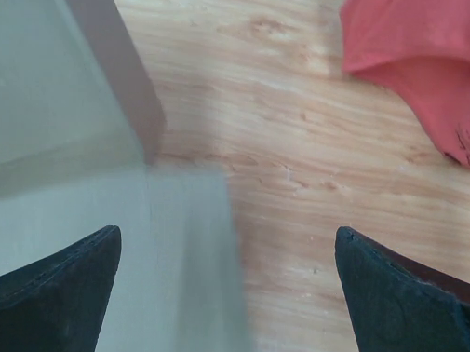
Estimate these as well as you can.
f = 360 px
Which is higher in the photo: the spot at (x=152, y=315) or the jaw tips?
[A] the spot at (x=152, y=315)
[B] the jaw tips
[B] the jaw tips

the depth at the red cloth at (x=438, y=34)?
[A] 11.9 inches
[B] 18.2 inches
[A] 11.9 inches

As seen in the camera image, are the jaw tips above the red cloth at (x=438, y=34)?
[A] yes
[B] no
[B] no

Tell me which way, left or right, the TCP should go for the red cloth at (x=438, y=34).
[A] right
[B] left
[A] right

